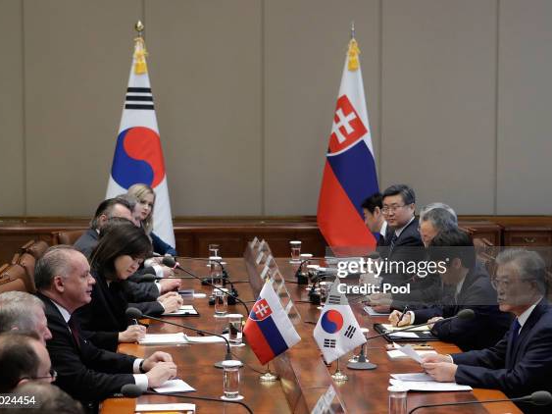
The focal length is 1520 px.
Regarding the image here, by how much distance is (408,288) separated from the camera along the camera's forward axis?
883 cm

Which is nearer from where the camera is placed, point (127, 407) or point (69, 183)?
point (127, 407)

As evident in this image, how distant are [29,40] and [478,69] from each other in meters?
4.27

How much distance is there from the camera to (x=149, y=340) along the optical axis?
7.03 metres

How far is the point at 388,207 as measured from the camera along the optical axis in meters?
9.99

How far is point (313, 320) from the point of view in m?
7.67

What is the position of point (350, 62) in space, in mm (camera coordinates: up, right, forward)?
(1276, 657, 13400)

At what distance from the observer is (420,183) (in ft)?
48.0

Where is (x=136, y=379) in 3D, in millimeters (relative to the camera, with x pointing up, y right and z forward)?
(-640, -518, 5649)

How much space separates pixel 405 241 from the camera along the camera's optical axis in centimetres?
967

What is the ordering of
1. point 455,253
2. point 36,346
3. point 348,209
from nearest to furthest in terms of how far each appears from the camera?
1. point 36,346
2. point 455,253
3. point 348,209

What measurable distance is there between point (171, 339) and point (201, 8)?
769 cm

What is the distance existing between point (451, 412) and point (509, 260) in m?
0.94

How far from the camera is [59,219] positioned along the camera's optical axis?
46.2 ft

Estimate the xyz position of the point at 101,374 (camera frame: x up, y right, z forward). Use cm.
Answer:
(-64, -66, 577)

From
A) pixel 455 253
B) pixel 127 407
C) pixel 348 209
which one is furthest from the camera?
pixel 348 209

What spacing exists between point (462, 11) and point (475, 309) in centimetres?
784

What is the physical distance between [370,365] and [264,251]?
3496 millimetres

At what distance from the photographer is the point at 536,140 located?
582 inches

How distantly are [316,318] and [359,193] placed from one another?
5588 mm

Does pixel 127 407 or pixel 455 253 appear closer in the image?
pixel 127 407

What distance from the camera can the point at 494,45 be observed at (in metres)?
14.6

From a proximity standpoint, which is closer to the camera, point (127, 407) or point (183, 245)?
point (127, 407)
